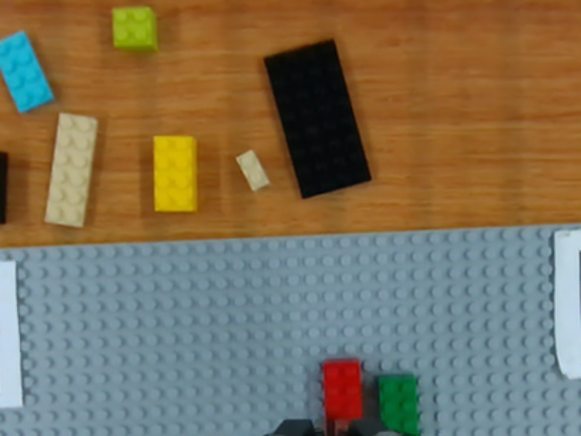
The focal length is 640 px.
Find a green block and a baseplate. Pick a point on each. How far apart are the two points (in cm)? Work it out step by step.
Green block: pixel (139, 33), depth ≈ 27.4 cm
Baseplate: pixel (181, 333), depth ≈ 28.8 cm
Offset across the image ≈ 13.0 cm
Depth offset = 28.8 − 27.4 = 1.4 cm
Straight-line distance = √(offset across the image² + depth offset²) = √(13.0² + 1.4²) = 13.1 cm
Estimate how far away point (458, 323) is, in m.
0.28
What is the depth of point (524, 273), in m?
0.28
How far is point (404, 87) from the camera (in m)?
0.28
